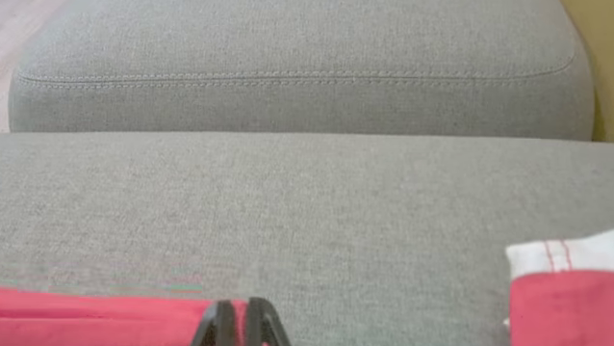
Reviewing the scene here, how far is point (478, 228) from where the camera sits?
21.4cm

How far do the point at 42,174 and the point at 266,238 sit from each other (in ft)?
0.456

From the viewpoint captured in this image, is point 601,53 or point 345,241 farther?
point 601,53

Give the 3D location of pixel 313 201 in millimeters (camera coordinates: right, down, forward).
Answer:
(3, 14, 228)

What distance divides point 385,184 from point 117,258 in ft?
0.432

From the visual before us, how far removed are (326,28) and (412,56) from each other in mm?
76

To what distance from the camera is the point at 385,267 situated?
0.191m

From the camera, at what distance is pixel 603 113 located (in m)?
0.457

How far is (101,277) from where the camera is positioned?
0.180 metres

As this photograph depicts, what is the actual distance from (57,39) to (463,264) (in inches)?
17.27

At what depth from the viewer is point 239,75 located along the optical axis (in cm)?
42.1

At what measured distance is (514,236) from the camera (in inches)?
8.31

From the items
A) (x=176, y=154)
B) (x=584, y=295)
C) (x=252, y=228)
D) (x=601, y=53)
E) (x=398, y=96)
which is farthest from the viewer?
(x=601, y=53)

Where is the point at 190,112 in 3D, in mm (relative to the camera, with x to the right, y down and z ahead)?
(-102, -53, 425)

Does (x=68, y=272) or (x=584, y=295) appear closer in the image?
(x=584, y=295)

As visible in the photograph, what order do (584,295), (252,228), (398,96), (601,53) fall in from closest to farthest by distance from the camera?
(584,295)
(252,228)
(398,96)
(601,53)

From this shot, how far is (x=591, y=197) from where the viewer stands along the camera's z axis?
0.241 metres

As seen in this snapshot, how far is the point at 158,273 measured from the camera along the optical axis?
0.183 metres

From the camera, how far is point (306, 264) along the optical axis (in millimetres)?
190

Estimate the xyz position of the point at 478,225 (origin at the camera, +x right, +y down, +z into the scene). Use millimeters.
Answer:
(73, 23, 217)

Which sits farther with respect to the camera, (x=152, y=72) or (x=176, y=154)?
(x=152, y=72)

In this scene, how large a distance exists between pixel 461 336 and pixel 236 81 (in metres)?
0.309

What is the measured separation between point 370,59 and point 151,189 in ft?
0.797
